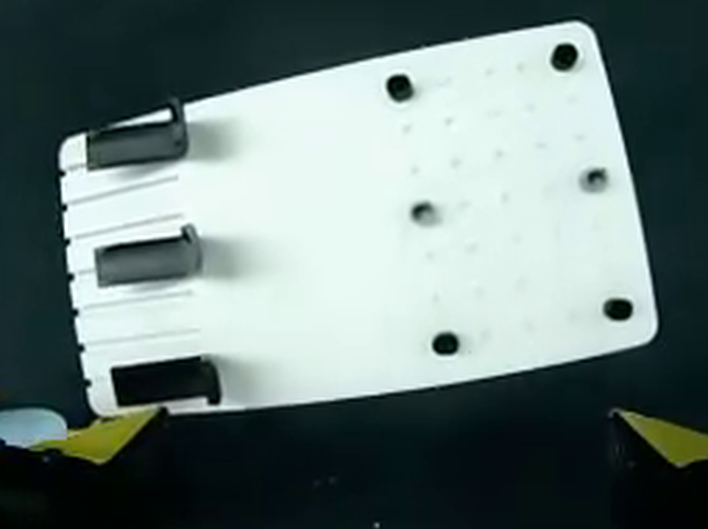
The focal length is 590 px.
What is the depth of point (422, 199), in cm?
27.2
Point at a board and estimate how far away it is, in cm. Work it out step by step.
Pixel: (355, 218)
Opposite edges: (320, 72), (380, 392)
Span in pixels = sqrt((380 - 320)^2 + (392 - 72)^2) = 326 px
Actual span ≈ 15.8 cm
Depth = focal length * actual span / span in pixels = 590 * 15.8 / 326 = 28.6 cm
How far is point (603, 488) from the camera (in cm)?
25.3
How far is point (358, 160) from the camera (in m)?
0.279
